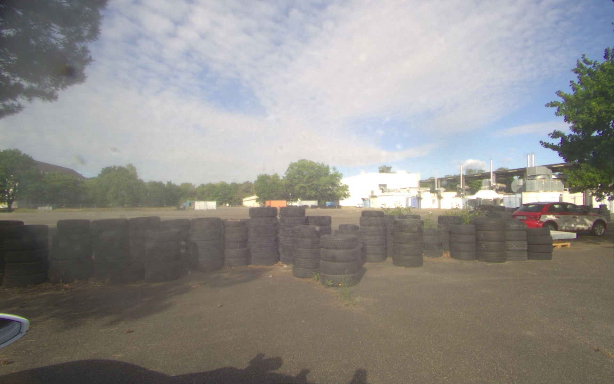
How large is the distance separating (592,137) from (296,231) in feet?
36.2

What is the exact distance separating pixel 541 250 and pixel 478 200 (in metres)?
60.3

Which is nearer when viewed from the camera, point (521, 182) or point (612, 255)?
point (612, 255)

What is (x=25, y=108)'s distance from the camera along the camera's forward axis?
8.17 meters

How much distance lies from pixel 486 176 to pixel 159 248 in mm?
72194

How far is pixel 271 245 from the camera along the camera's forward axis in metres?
7.24

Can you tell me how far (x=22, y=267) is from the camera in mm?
5782

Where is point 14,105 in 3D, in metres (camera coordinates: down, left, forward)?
(-2.26, 7.49, 8.03)

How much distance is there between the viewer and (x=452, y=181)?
7489 centimetres

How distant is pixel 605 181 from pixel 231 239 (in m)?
11.3

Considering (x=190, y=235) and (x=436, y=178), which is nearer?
(x=190, y=235)

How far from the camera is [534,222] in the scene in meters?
13.2

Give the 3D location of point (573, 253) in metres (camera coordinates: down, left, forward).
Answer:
(1.60, -7.95, 9.39)

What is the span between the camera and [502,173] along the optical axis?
60.4 m

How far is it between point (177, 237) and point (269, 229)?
6.55 feet

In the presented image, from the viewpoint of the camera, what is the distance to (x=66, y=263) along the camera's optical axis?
605 centimetres

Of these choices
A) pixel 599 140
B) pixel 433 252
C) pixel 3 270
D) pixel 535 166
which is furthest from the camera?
pixel 535 166

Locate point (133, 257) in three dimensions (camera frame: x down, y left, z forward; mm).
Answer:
(1199, 3623, 6548)

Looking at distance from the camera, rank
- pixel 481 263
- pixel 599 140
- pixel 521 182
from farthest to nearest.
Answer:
1. pixel 521 182
2. pixel 599 140
3. pixel 481 263

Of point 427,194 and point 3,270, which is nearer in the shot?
point 3,270

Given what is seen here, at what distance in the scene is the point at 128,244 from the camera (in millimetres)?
6519

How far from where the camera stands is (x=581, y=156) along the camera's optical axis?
1088 cm

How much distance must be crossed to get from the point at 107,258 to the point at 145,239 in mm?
729
